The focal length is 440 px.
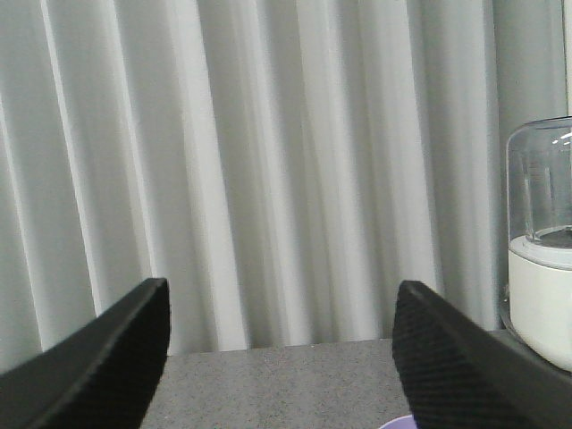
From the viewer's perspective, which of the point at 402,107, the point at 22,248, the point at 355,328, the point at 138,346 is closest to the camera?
the point at 138,346

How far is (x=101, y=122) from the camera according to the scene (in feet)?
2.755

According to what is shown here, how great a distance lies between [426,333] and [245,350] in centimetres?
82.0

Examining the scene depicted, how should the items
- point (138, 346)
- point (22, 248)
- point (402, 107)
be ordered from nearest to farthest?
point (138, 346) < point (402, 107) < point (22, 248)

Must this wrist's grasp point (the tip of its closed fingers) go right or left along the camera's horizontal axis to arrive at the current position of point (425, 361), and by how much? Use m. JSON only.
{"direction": "right", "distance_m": 0.031}

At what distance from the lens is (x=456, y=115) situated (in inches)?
31.20

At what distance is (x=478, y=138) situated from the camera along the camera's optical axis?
0.780 metres

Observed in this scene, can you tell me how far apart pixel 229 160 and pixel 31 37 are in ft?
1.395

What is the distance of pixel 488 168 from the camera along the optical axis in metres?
0.780

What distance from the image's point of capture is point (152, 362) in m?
0.103

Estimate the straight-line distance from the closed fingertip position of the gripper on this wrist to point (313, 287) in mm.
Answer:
761

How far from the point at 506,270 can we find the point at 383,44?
46.0 cm

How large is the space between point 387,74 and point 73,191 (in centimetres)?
63.9

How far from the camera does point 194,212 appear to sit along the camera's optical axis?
2.835 ft

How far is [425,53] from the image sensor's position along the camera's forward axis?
77.9cm

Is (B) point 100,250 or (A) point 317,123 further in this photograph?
(B) point 100,250

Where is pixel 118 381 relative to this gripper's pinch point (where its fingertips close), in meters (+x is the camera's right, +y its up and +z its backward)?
(-0.032, -0.004, 0.036)

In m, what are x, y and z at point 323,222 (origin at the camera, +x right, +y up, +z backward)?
(0.071, -0.041, -0.848)

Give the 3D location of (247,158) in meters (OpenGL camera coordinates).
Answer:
(-0.073, 0.079, -0.832)

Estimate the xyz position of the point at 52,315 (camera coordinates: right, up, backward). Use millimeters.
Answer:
(-476, -233, -914)

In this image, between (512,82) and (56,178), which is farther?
(56,178)

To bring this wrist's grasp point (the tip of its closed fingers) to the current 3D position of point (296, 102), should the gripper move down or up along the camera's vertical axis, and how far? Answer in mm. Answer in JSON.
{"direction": "up", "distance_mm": 206}

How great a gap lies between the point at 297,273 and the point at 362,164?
9.41 inches

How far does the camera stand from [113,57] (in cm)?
80.7

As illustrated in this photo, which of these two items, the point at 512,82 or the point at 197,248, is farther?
the point at 197,248

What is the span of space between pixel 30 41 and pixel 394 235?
0.762 metres

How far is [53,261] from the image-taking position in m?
0.902
